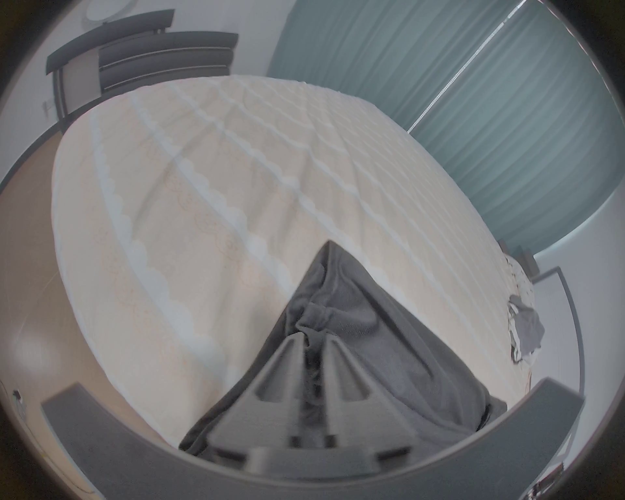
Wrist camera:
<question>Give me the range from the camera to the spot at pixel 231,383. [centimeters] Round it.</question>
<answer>8 cm or so.</answer>
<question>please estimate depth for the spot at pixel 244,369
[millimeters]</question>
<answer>The depth is 89 mm.</answer>
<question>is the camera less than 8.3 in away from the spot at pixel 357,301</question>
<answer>yes</answer>
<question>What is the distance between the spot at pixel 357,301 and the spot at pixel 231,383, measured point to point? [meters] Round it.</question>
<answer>Around 0.11 m.</answer>
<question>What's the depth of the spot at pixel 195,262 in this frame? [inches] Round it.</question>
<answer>It's about 4 in away.</answer>
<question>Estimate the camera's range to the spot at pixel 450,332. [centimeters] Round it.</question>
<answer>Roughly 19 cm.</answer>
